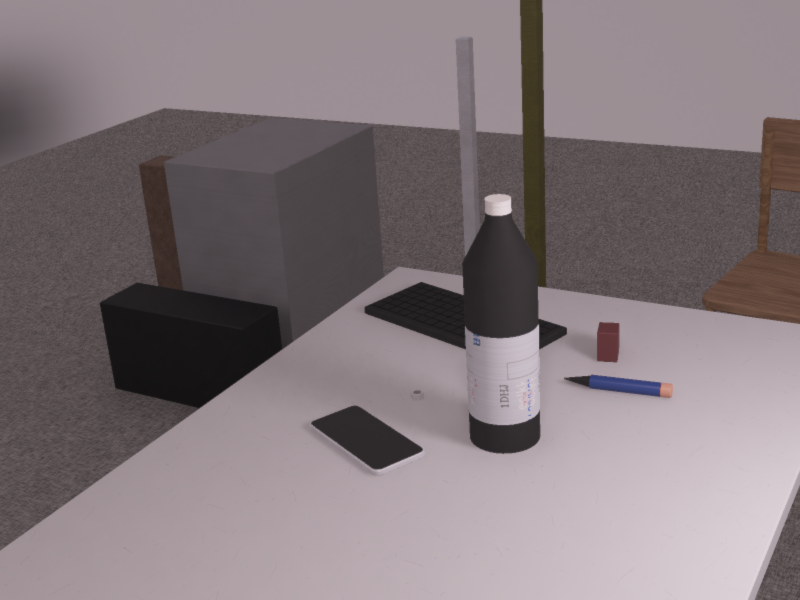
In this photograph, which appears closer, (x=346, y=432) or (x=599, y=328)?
(x=346, y=432)

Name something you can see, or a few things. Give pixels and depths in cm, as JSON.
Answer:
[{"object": "block", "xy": [608, 342], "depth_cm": 153.6}, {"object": "marker", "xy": [624, 385], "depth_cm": 145.3}]

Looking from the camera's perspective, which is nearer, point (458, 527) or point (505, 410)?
point (458, 527)

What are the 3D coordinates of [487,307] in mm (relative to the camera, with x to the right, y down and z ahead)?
(101, 9, 1270)

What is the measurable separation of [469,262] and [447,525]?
11.76 inches

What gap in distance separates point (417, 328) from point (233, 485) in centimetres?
46.1

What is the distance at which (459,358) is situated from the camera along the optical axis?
5.214 ft

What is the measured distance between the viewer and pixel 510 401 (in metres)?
1.313

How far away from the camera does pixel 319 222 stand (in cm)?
355.4

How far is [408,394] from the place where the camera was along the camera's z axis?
1.498 metres

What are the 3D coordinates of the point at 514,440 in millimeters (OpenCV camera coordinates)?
(138, 170, 1334)

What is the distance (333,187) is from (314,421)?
223.4 cm

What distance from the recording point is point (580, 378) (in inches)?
58.21

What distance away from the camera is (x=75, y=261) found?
15.889 ft

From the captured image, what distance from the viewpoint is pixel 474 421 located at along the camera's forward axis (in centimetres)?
134.9

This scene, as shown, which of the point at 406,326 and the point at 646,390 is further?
the point at 406,326

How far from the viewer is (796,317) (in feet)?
9.118

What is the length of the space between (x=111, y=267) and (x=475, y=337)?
3.700 metres
